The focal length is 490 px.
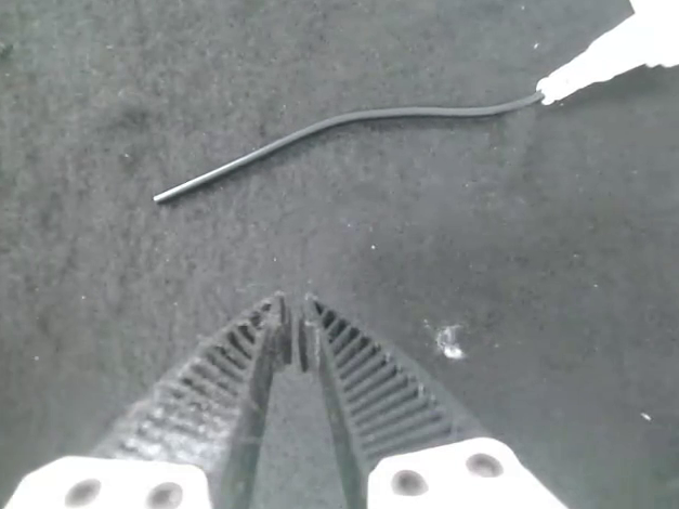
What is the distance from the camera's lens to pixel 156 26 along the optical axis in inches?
6.49

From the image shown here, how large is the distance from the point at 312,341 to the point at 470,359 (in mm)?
58

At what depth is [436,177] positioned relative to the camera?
15.5 centimetres

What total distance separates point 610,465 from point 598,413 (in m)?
0.015

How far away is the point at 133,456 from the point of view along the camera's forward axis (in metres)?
0.079

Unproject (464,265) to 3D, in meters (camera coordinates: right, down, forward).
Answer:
(0.038, 0.004, 0.152)

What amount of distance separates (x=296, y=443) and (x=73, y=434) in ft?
0.238

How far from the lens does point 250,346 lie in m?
0.106

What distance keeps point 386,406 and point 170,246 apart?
3.89 inches

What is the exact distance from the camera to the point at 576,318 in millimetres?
149

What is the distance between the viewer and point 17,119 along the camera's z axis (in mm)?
167

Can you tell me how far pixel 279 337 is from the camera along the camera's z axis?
0.391 feet

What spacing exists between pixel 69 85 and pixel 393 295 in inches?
5.11

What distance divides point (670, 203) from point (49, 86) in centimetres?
20.4

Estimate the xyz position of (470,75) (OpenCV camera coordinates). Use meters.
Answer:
(0.042, -0.057, 0.156)

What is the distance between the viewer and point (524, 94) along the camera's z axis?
15.4cm

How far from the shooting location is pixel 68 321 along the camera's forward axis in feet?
0.530

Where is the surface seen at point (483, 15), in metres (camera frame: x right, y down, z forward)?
(0.046, -0.076, 0.157)

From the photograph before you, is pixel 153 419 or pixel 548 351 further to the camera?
pixel 548 351

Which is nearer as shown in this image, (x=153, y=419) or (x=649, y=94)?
(x=153, y=419)
